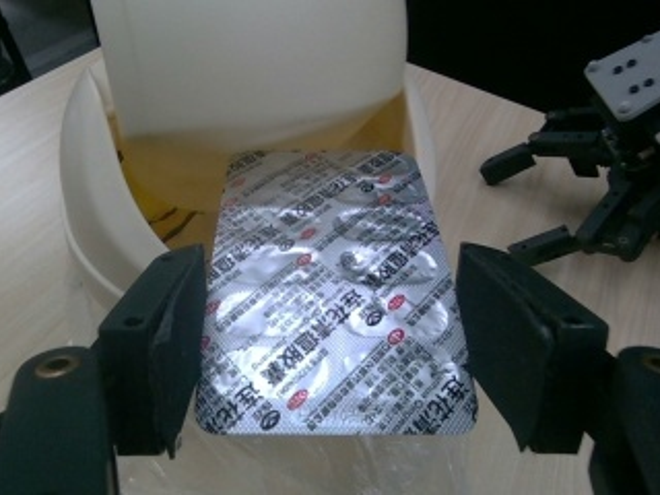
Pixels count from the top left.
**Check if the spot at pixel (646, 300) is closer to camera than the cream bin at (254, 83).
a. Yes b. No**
b. No

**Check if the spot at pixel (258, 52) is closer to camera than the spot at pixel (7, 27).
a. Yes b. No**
a. Yes

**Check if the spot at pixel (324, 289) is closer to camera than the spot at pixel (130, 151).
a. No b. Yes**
b. Yes

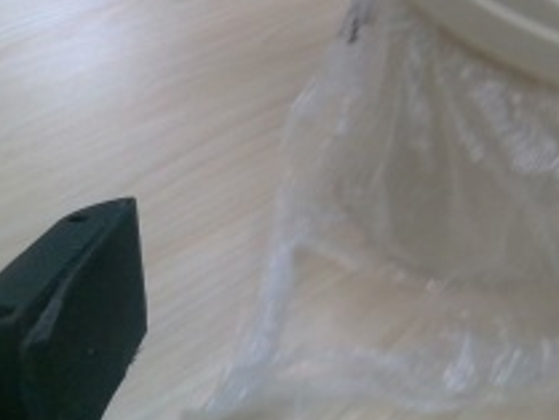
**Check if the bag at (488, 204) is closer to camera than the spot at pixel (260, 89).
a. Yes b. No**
a. Yes

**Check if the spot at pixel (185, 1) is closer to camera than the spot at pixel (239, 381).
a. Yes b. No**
b. No

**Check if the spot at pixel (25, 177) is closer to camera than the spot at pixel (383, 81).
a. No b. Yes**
a. No

